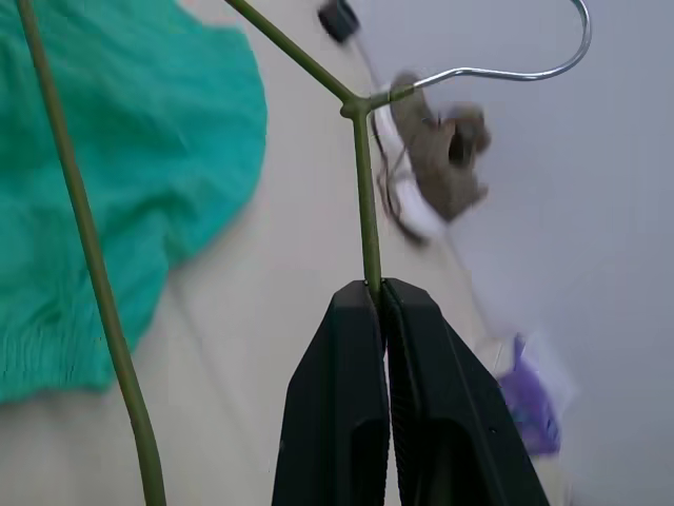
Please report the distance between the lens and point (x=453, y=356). 6.9 cm
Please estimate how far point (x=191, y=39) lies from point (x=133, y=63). 9.0 cm
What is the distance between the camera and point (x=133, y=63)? 27.0 cm
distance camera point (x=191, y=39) 34.1 cm
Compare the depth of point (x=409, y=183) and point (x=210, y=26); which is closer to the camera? point (x=210, y=26)
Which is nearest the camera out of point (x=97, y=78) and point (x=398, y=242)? point (x=97, y=78)
